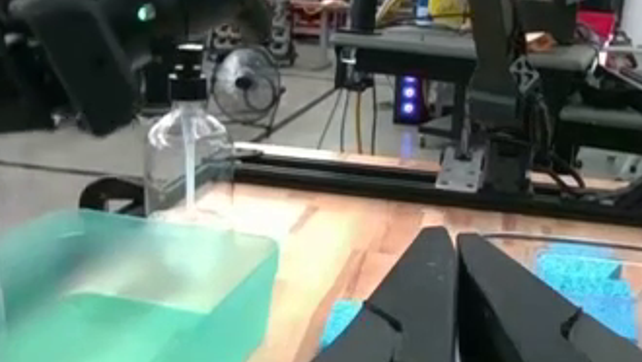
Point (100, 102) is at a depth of 30.0 centimetres.
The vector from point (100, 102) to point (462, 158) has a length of 53.6 centimetres.
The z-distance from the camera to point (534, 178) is 77.8 centimetres.
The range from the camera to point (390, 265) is 58.9 centimetres.
